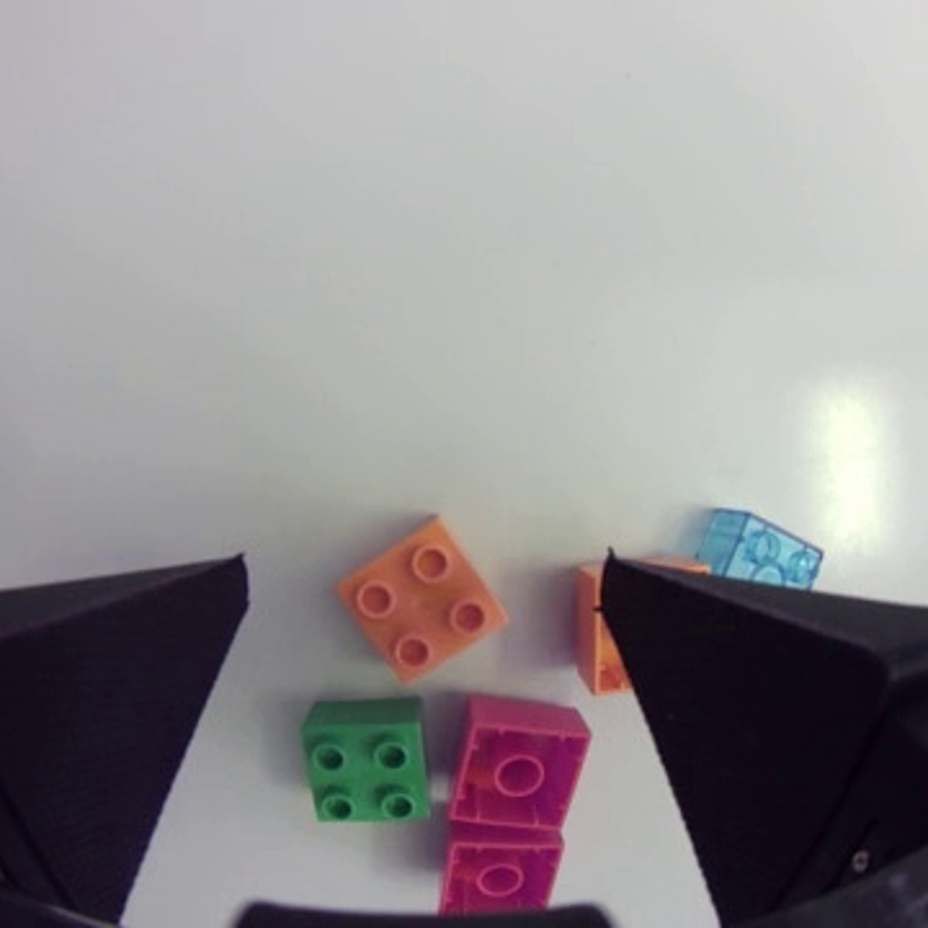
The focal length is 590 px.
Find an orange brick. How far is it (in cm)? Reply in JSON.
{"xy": [421, 594], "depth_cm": 13.9}
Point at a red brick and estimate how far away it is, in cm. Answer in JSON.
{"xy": [519, 759], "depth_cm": 13.4}
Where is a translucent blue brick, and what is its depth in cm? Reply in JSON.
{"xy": [761, 547], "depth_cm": 13.4}
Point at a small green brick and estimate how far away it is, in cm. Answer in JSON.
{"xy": [369, 761], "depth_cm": 13.3}
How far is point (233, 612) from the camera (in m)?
0.109
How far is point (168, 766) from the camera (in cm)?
7.7
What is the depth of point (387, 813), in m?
0.128
